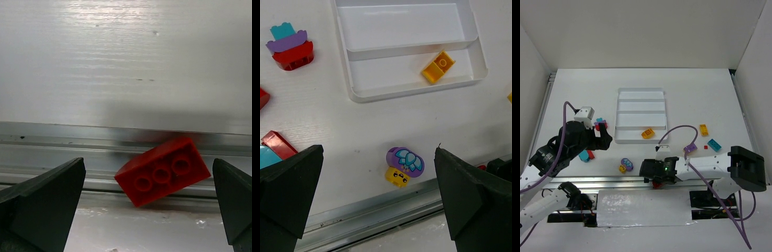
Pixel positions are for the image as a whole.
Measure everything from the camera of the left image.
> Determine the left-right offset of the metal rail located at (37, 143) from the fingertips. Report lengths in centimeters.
left by 8.7
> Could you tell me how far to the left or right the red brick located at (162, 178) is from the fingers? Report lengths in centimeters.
right by 1.0
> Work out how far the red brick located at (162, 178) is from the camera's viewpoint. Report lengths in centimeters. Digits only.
16.2
